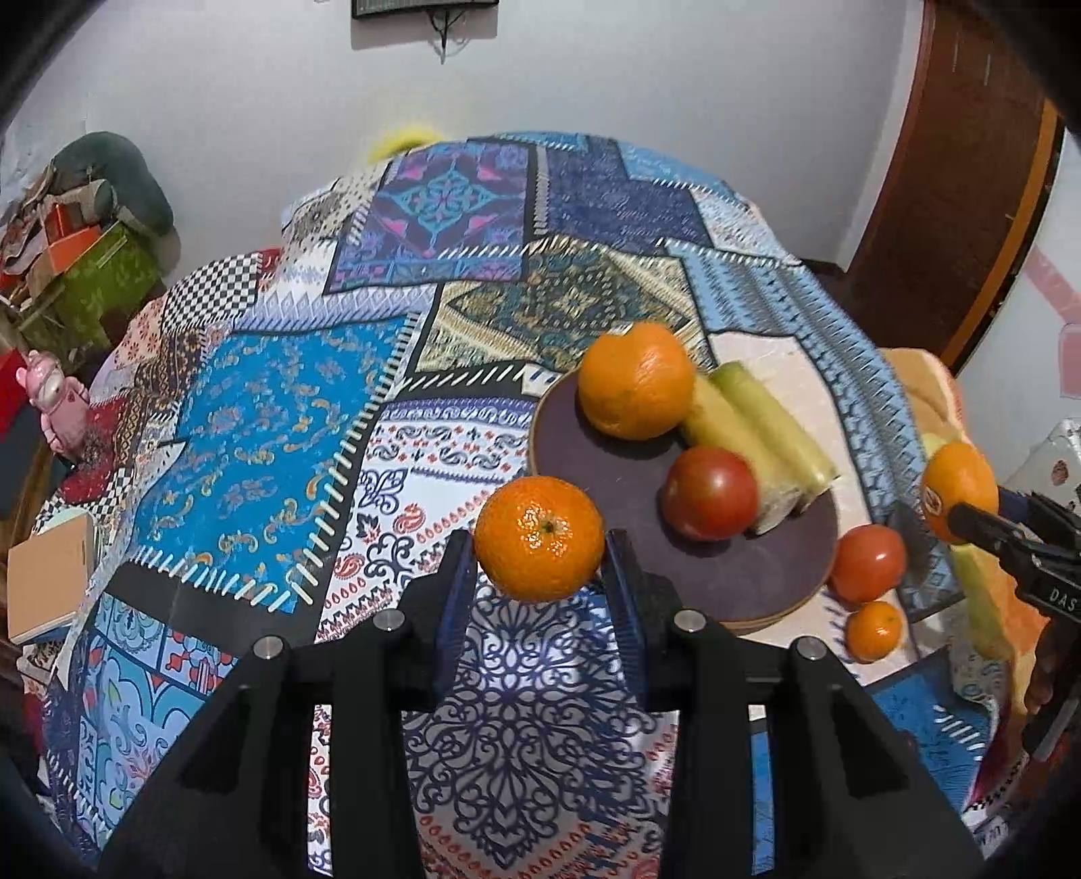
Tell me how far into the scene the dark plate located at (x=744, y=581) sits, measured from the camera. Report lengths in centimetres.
18.3 cm.
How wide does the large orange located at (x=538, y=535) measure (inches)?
1.4 in.
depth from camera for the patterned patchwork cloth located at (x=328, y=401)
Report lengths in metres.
0.262 m.
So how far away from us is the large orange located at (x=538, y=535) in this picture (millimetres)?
104 mm.
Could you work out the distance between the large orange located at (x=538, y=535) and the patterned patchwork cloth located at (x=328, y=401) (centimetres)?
22.1 cm.
